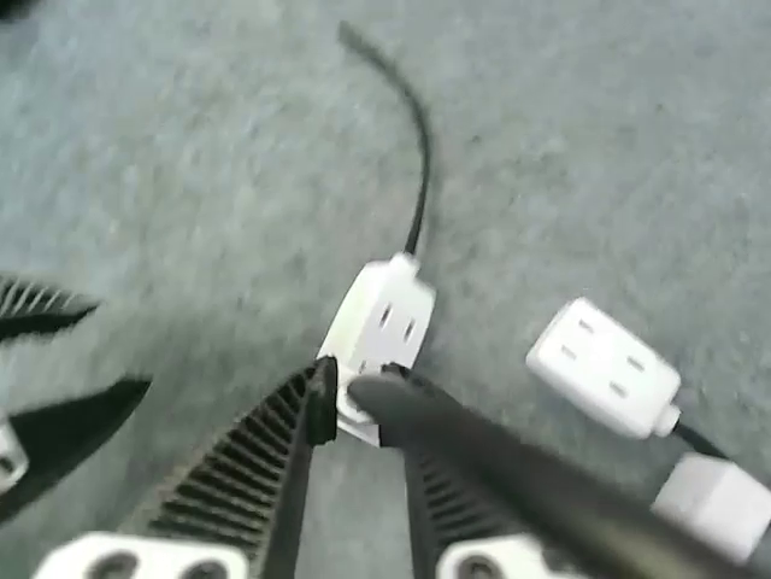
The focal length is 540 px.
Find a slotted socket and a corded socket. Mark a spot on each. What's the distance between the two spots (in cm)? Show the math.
Slotted socket: pixel (596, 368), depth ~ 19.9 cm
Corded socket: pixel (383, 323), depth ~ 19.4 cm
Difference across the image ~ 8.0 cm
Depth difference = 19.9 - 19.4 = 0.5 cm
Distance = sqrt(difference across the image**2 + depth difference**2) = sqrt(8.0**2 + 0.5**2) = 8.0 cm
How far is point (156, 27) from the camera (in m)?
0.25
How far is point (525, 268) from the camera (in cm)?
22.9
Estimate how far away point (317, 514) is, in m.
0.20
